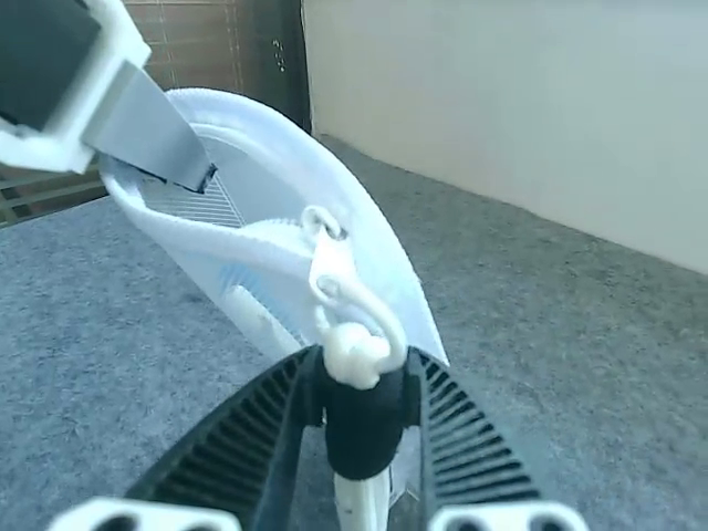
Query: Tell me how far it is between the spot at [134, 321] and the spot at [357, 34]. Use cm. Number only.
Result: 44.5
Query: Is distance camera to the spot at [516, 254] smaller than 25 cm?
Result: No
Query: From where the camera is, is the spot at [345, 331] the more distant one compared to the spot at [134, 321]?
Result: No
